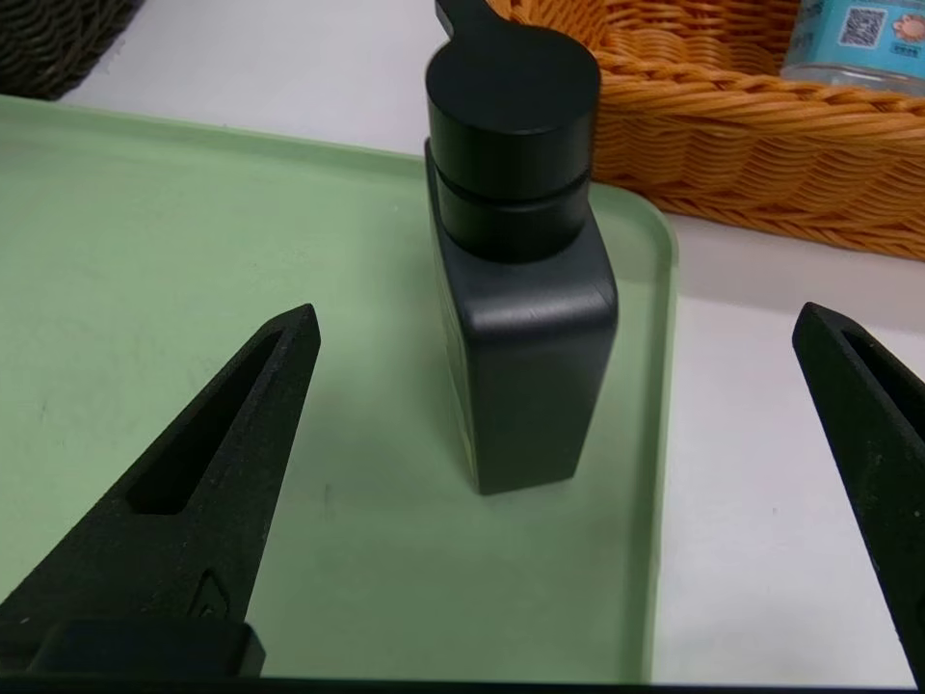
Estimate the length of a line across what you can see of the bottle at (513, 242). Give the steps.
Physical span ≈ 3.6 cm
Endpoints: (436, 249), (599, 236)
Span in pixels = sqrt((599 - 436)^2 + (249 - 236)^2) = 164 px
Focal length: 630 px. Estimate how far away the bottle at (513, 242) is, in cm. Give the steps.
Distance from the camera = focal length * physical span / span in pixels = 630 * 3.6 / 164 = 13.8 cm
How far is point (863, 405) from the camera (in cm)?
9.5
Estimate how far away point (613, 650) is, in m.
0.187
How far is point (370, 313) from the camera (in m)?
0.252
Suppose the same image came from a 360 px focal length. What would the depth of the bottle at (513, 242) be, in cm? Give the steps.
Distance from the camera = focal length * physical span / span in pixels = 360 * 3.6 / 164 = 7.9 cm
